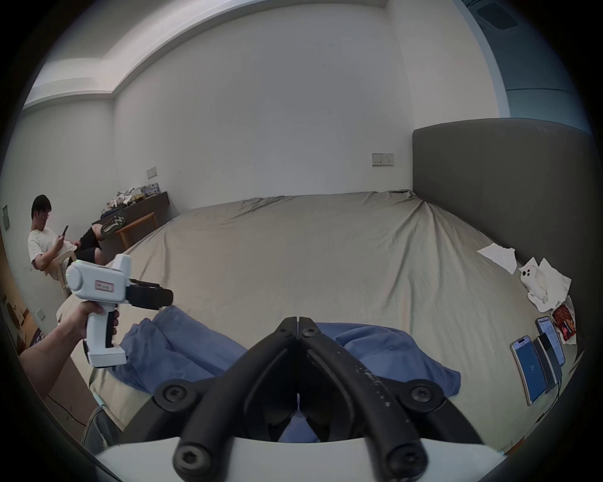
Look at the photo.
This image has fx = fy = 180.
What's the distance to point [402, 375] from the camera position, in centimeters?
Roughly 16.3 cm.

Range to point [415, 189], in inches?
Roughly 45.2 in.

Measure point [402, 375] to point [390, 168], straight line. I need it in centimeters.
Roughly 138.5 cm.

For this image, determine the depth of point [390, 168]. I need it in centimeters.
Roughly 119.6 cm.

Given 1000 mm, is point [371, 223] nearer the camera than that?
Yes.

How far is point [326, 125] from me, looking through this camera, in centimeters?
Roughly 111.6 cm.

